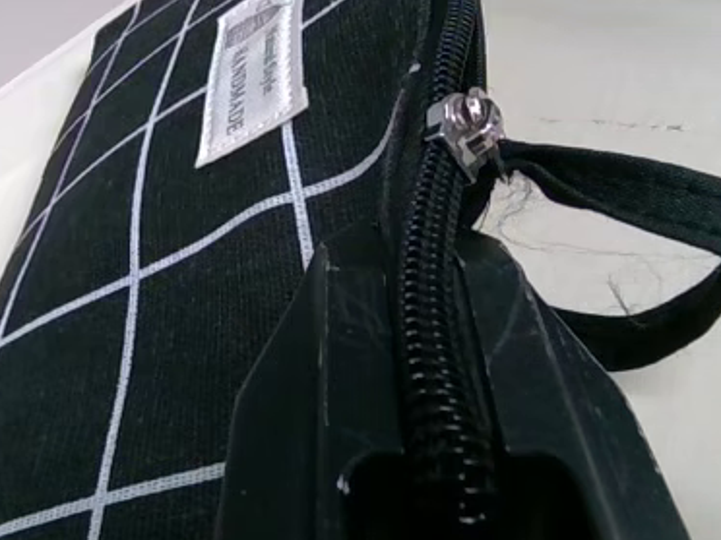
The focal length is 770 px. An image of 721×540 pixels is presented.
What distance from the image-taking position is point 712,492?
0.365 feet

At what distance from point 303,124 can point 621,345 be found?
0.066 m

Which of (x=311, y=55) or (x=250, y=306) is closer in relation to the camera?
(x=250, y=306)

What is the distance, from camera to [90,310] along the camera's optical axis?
0.142 metres

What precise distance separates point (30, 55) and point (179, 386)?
21.7 cm

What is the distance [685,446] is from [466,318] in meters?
0.062

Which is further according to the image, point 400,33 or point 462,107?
point 400,33

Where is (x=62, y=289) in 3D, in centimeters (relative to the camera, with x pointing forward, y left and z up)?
(15.5, 6.1, -0.4)

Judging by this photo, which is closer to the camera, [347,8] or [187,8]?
[347,8]

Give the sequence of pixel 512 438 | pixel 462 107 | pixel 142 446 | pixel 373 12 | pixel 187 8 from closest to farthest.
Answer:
pixel 512 438, pixel 462 107, pixel 142 446, pixel 373 12, pixel 187 8

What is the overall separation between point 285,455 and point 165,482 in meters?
0.050

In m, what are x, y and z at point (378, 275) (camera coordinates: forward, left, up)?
(0.077, -0.002, 0.000)

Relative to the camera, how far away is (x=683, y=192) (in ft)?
0.303

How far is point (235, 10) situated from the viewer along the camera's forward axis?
0.191m

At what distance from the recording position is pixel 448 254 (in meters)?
0.078

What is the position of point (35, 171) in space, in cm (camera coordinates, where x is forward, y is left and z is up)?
(21.7, 9.4, 2.9)

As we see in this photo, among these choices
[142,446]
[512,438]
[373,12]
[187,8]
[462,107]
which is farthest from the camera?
[187,8]

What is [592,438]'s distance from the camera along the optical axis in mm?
64

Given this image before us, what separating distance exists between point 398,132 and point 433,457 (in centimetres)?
5.1

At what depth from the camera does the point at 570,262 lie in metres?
0.144

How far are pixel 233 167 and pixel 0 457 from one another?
6.5cm

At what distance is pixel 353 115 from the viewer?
0.128m

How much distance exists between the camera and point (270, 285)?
119 millimetres
